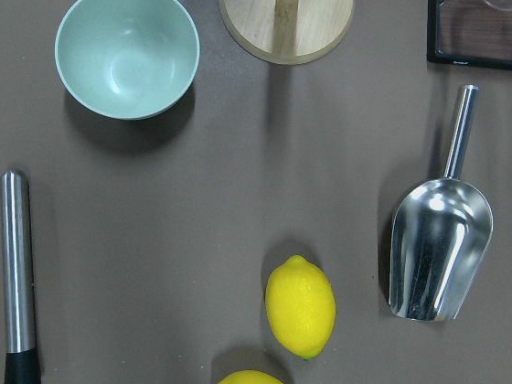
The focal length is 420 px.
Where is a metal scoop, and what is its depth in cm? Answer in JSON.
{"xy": [442, 229], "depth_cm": 42.1}
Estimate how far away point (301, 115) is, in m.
0.46
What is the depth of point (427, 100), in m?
0.47
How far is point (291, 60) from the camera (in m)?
0.46
